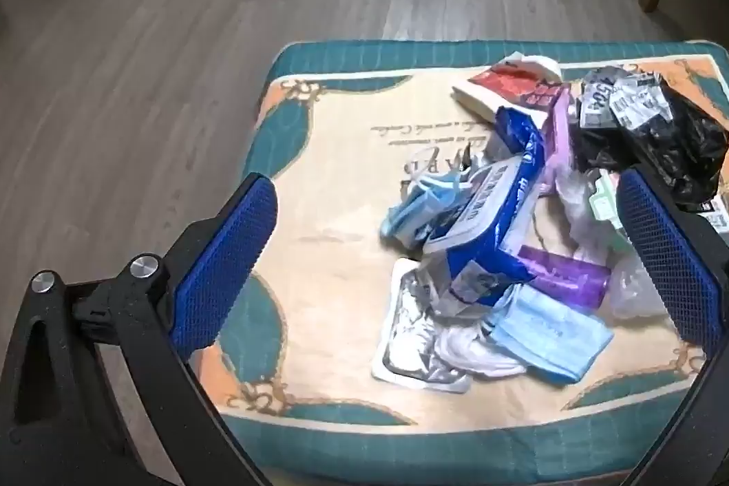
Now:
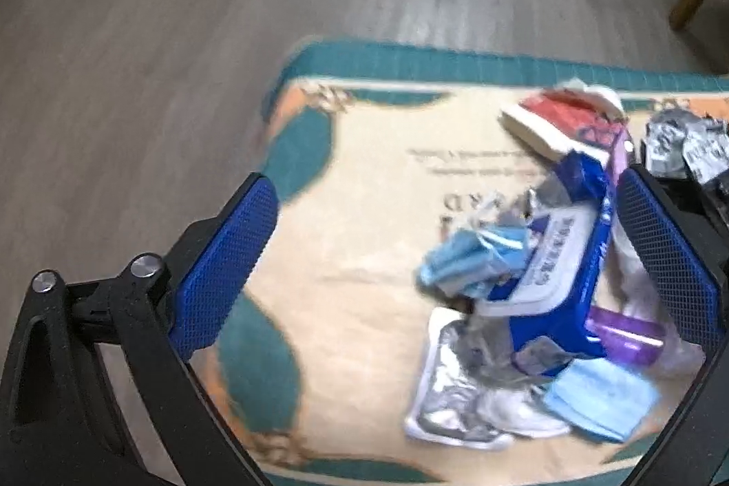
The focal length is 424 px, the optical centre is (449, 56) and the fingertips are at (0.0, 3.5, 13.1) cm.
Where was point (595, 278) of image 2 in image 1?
[519, 209]
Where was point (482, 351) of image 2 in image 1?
[429, 286]
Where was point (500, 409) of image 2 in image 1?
[454, 346]
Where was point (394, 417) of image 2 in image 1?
[363, 361]
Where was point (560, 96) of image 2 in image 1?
[504, 69]
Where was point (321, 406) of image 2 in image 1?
[300, 354]
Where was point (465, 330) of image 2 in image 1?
[418, 272]
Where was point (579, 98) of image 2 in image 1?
[521, 69]
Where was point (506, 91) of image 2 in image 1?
[458, 70]
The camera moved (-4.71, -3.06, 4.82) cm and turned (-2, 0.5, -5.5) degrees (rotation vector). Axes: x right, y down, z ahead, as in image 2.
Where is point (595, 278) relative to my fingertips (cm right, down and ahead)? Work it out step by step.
Match in image 1: (519, 209)
Lens distortion: too large to triangulate
Depth by eye ~ 18.3 cm
Right of the camera ~ 7.4 cm
Down from the camera ~ 11.2 cm
From the fingertips = (right, down, depth) - fingertips = (7.4, 11.2, 18.3) - (0.0, 3.5, 13.1) = (7.4, 7.7, 5.2) cm
Between the fingers? no
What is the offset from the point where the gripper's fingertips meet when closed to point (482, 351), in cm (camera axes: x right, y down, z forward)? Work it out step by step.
Match in image 1: (429, 286)
Lens distortion: too large to triangulate
Depth by eye ~ 19.7 cm
Right of the camera ~ 1.9 cm
Down from the camera ~ 16.7 cm
From the fingertips = (right, down, depth) - fingertips = (1.9, 16.7, 19.7) - (0.0, 3.5, 13.1) = (1.9, 13.2, 6.6) cm
Between the fingers? no
